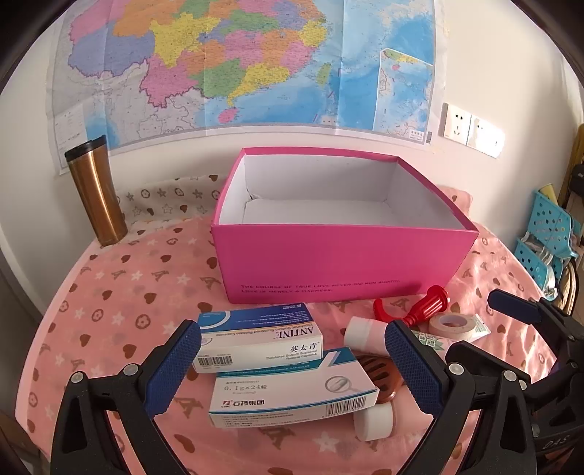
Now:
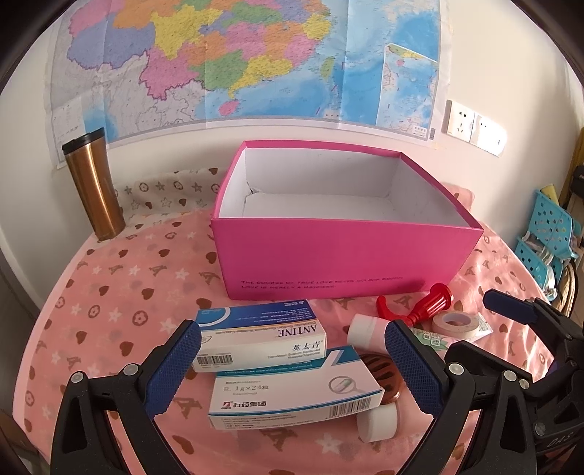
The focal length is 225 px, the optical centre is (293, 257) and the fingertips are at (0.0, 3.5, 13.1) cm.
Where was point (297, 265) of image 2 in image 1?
[294, 270]
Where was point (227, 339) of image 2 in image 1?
[226, 341]
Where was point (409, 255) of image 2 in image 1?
[405, 259]
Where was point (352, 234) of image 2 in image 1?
[347, 240]
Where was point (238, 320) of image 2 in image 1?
[238, 323]
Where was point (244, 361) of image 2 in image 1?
[244, 362]
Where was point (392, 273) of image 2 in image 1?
[389, 276]
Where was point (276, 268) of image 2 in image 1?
[275, 273]
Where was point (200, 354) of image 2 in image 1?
[201, 355]
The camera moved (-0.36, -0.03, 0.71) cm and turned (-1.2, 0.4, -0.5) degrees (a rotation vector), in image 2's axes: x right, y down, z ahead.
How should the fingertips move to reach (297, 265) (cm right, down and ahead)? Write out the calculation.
Same point in image 1: (294, 270)
Lens distortion: small
Without the rotation = (294, 270) rotated by (1.2, -0.4, 0.5) degrees = (292, 265)
Parallax in x = 292 − 297 = -5 px, too small to triangulate
Estimated depth ≈ 20.5 cm
Right of the camera = (x − centre x) × depth ÷ focal length = (297 − 293) × 20.5 ÷ 225 = 0.4 cm
Down from the camera = (y − centre y) × depth ÷ focal length = (265 − 257) × 20.5 ÷ 225 = 0.7 cm
From the fingertips = (right, down, depth) − fingertips = (0.4, 0.7, 20.5) − (0.0, 3.5, 13.1) = (0.4, -2.8, 7.4) cm
Would the fingertips close on that exact spot? no
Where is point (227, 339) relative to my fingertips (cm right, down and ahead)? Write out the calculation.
Same point in image 1: (226, 341)
Lens distortion: small
Without the rotation = (226, 341) rotated by (1.2, -0.4, 0.5) degrees = (224, 335)
Parallax in y = 335 − 339 = -4 px, too small to triangulate
Estimated depth ≈ 15.9 cm
Right of the camera ≈ -5.0 cm
Down from the camera ≈ 6.3 cm
From the fingertips = (right, down, depth) − fingertips = (-5.0, 6.3, 15.9) − (0.0, 3.5, 13.1) = (-5.0, 2.8, 2.8) cm
Would the fingertips close on that exact spot? no
